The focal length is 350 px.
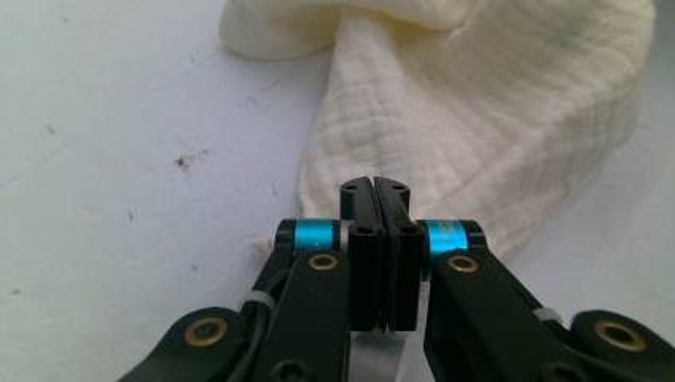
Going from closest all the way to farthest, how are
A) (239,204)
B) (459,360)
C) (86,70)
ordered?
(459,360)
(239,204)
(86,70)

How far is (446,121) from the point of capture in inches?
5.21

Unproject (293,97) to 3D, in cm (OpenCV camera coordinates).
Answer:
(-1.9, -4.1, 15.4)

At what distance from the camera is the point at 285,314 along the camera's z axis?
5.7 cm

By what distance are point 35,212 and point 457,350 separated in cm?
14.2

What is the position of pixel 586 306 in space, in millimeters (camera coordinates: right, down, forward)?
(84, 39, 115)

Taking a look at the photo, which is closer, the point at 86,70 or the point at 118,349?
the point at 118,349

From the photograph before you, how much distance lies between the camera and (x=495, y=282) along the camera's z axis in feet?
0.215

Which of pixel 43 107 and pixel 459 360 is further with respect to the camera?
pixel 43 107

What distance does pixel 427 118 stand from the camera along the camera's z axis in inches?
5.20

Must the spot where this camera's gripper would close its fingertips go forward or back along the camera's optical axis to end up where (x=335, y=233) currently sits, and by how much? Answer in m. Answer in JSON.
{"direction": "back", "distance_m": 0.030}

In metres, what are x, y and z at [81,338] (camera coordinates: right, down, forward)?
(-0.076, 0.044, 0.102)

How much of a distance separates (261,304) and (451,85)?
117mm

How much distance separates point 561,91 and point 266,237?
10.3 centimetres

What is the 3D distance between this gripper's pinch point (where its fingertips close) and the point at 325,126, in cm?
3.4

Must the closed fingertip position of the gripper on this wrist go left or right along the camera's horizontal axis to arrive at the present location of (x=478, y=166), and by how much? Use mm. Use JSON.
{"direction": "right", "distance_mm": 35}

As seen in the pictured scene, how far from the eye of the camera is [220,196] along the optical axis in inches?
5.01

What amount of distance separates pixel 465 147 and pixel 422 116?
0.79 inches

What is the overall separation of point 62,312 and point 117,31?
135 millimetres

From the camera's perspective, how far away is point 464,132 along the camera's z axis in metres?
0.126

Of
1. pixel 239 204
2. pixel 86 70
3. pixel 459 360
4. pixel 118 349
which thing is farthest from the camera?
pixel 86 70

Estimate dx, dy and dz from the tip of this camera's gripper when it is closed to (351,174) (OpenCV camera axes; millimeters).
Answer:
(-6, -12, -4)

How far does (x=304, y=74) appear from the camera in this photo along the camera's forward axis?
0.531 feet

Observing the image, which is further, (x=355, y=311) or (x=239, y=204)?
(x=239, y=204)

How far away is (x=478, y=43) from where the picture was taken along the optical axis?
13.1cm

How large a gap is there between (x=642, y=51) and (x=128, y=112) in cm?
17.9

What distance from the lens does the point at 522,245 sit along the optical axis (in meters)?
0.111
